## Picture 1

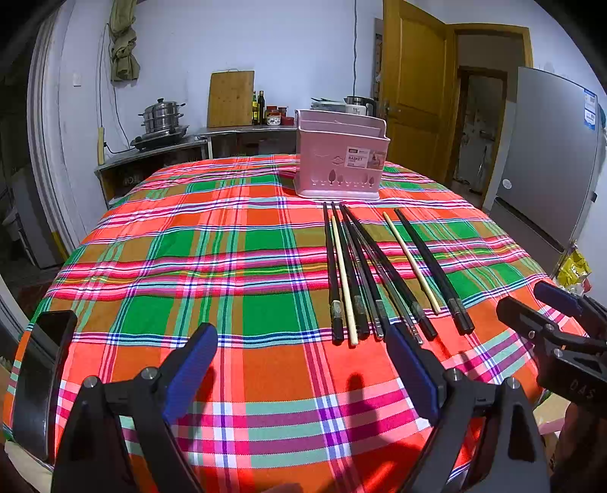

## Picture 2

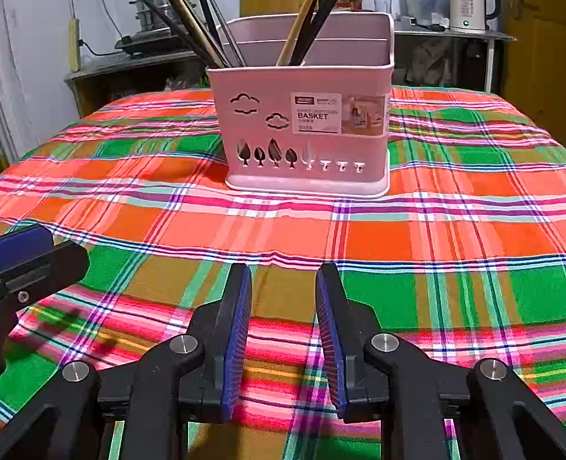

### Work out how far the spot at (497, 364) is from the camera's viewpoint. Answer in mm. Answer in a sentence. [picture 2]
I'd estimate 70 mm.

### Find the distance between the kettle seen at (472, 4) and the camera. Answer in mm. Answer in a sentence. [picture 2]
Its depth is about 968 mm.

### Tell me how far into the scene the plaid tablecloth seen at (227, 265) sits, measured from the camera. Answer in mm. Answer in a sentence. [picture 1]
It's roughly 225 mm from the lens.

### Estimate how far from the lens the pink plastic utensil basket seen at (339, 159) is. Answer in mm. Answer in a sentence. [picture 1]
The depth is 334 mm.

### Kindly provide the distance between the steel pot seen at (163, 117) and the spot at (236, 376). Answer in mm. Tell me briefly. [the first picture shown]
Approximately 1498 mm.

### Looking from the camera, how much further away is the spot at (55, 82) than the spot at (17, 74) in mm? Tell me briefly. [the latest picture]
Something like 190 mm.

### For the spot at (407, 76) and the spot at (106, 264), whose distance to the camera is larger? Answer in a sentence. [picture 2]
The spot at (407, 76) is farther.

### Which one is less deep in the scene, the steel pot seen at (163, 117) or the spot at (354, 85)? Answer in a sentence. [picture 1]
The steel pot seen at (163, 117) is closer.

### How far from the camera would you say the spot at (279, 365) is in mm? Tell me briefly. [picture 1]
Depth: 145 mm.

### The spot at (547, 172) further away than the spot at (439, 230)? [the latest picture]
Yes.

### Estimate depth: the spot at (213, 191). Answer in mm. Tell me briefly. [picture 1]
367 mm from the camera.

